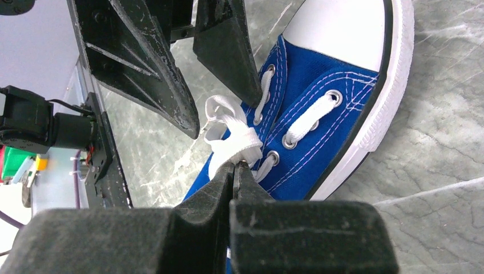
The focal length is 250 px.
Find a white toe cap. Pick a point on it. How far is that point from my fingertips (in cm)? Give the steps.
Where the fingertips would meet: pixel (236, 167), depth ≈ 14.9 cm
White toe cap: pixel (335, 28), depth ≈ 13.3 cm
Ahead = object depth - fingertip depth = 13.3 - 14.9 = -1.6 cm
Right of the fingertips ≈ 5.4 cm
Down from the fingertips ≈ -7.7 cm
Straight-line distance = √(ahead² + right² + down²) = √((-1.6)² + 5.4² + (-7.7)²) = 9.5 cm
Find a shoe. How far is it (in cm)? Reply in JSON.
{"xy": [335, 68], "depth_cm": 13.0}
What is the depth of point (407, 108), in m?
0.142
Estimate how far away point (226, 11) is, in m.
0.154
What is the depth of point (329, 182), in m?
0.146
